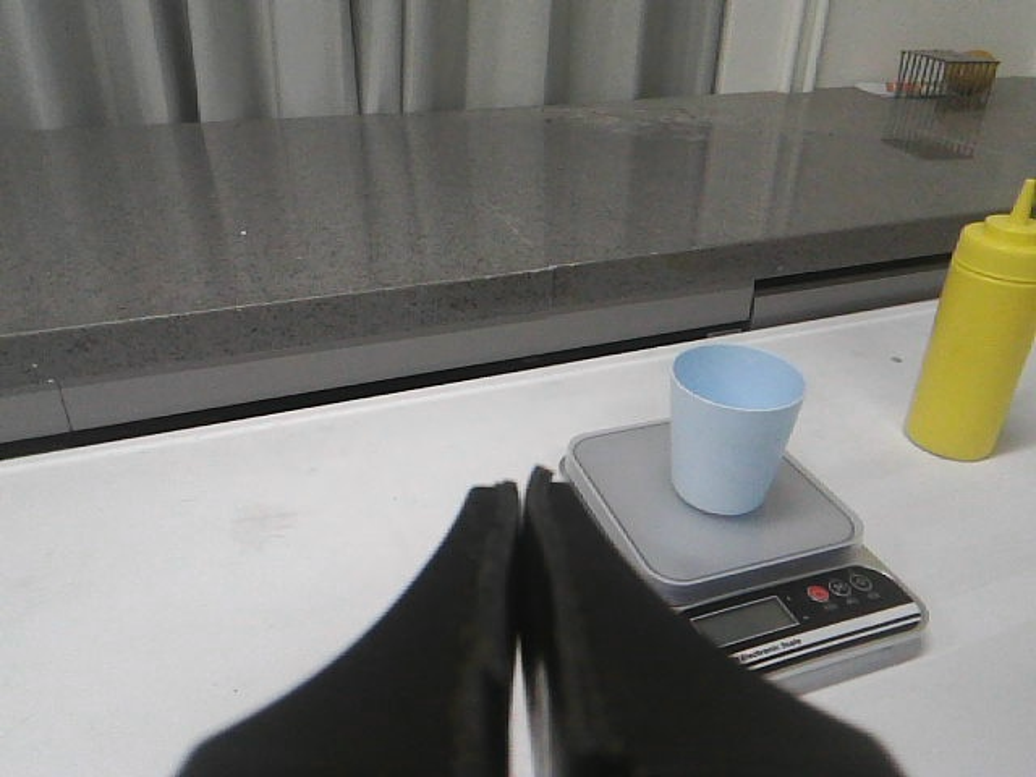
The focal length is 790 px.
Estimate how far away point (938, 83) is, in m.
1.340
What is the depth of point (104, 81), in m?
1.043
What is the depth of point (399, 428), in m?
0.615
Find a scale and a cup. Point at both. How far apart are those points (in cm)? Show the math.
Scale: pixel (745, 536), depth: about 46.1 cm
Cup: pixel (737, 424), depth: about 42.9 cm
Offset across the image: about 6.9 cm
Depth offset = 46.1 - 42.9 = 3.2 cm
Distance = sqrt(offset across the image^2 + depth offset^2) = sqrt(6.9^2 + 3.2^2) = 7.6 cm
